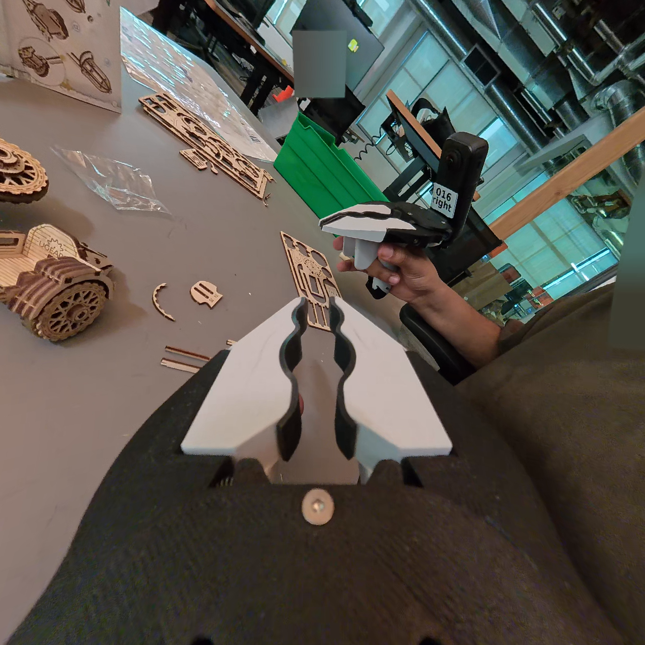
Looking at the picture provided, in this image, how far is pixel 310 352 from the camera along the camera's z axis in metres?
0.275

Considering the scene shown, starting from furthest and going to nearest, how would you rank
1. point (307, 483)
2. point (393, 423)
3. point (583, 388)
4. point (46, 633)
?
1. point (583, 388)
2. point (307, 483)
3. point (393, 423)
4. point (46, 633)

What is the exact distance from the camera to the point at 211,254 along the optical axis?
0.258 metres

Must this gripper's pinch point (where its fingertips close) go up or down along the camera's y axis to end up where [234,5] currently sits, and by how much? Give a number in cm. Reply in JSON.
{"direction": "up", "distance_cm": 235.9}

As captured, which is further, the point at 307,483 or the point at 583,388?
the point at 583,388

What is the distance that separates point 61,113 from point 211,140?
203 millimetres

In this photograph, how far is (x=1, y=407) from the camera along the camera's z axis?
11.2 cm

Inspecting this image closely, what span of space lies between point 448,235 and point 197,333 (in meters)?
0.285

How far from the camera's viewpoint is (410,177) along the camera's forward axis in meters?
1.610

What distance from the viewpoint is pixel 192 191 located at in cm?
29.9

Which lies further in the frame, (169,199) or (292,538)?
(169,199)

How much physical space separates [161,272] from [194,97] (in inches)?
17.63

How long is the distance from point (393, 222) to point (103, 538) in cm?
30.7

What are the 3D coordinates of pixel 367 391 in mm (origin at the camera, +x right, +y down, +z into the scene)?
(13, 20, 79)

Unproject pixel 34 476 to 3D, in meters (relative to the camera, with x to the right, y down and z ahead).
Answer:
(-0.114, 0.061, 0.108)

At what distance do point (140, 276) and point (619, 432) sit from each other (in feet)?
1.179

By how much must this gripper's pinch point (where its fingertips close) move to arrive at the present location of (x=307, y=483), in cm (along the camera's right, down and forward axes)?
(-1.0, 12.6, 3.5)

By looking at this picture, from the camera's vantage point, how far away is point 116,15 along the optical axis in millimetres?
255

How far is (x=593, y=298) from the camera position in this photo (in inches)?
12.40

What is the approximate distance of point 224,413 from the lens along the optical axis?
72mm

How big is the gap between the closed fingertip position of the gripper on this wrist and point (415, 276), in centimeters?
24.0

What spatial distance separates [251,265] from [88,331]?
0.166 m

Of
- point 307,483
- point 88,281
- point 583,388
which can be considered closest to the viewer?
point 88,281

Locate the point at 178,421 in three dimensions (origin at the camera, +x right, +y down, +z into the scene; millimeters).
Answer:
(-37, 26, 70)

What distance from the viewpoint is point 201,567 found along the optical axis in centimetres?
4.3

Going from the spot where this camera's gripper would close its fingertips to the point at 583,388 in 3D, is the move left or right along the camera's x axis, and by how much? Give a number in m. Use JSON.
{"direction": "right", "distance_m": 0.226}

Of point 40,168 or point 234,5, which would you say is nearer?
point 40,168
